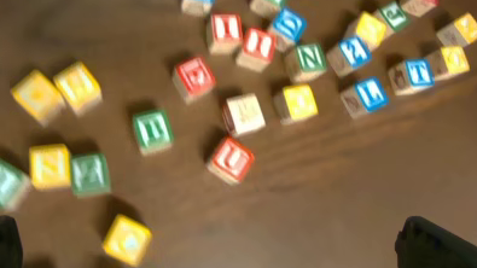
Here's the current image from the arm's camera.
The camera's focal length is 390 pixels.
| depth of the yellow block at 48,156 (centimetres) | 33.1 |
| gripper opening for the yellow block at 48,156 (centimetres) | 3.1 |
